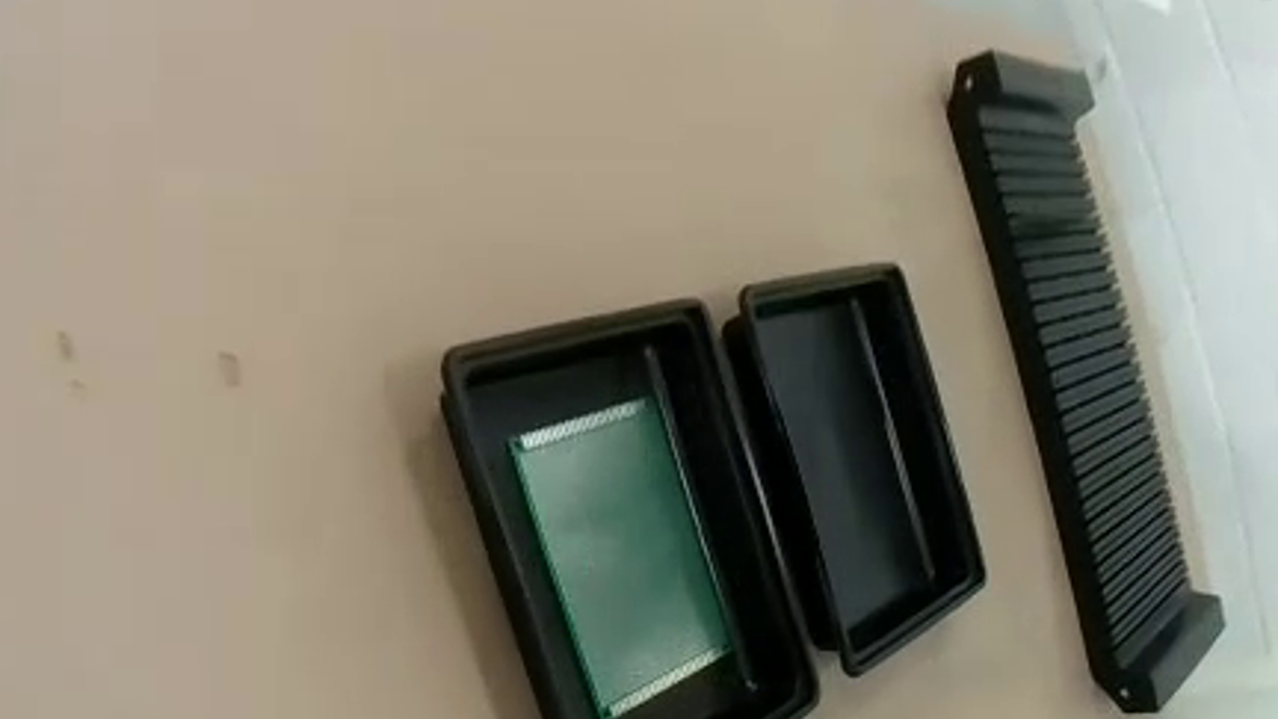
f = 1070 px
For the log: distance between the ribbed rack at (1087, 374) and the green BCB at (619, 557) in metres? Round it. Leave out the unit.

0.45

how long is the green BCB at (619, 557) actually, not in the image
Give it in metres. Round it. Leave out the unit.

0.12

